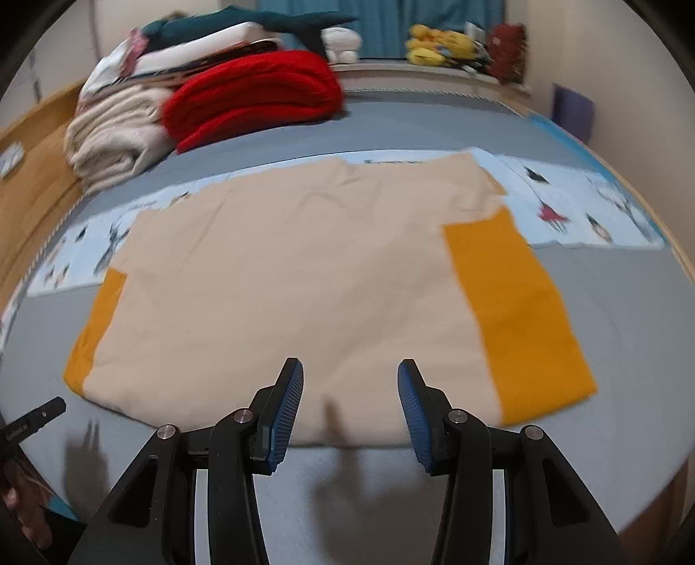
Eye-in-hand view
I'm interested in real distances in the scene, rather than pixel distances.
Question: How far off is point (303,307) from point (269,397)?
Answer: I get 0.157 m.

Question: How far off is point (188,306) from point (561,394)?
Answer: I get 0.366 m.

Question: How far off is point (450,114) from point (362,217)?
Answer: I get 0.704 m.

